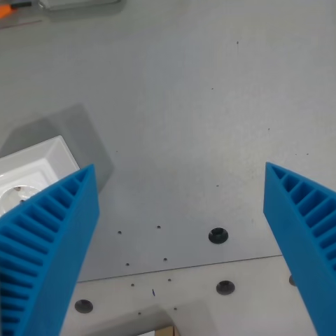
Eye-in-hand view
- Guess how far the point at (x=318, y=181) is from the lens.
a) 41mm
b) 361mm
c) 85mm
d) 175mm
- b)
- farther from camera: the white socket @ (x=23, y=176) than the point at (x=169, y=247)?
a) No
b) Yes
- a)
- How far would I have to move to get from the white socket @ (x=23, y=176) to the point at (x=138, y=110) in a straight line?
a) 454mm
b) 212mm
c) 99mm
d) 970mm
- c)
- How distant is the point at (x=22, y=130) from the point at (x=207, y=55)?
a) 269mm
b) 92mm
c) 54mm
d) 158mm
- d)
- If I'm looking through this camera, how far away is the point at (x=122, y=54)?
a) 318mm
b) 682mm
- a)
- distance from camera to the point at (x=22, y=130)?
a) 345mm
b) 184mm
- a)
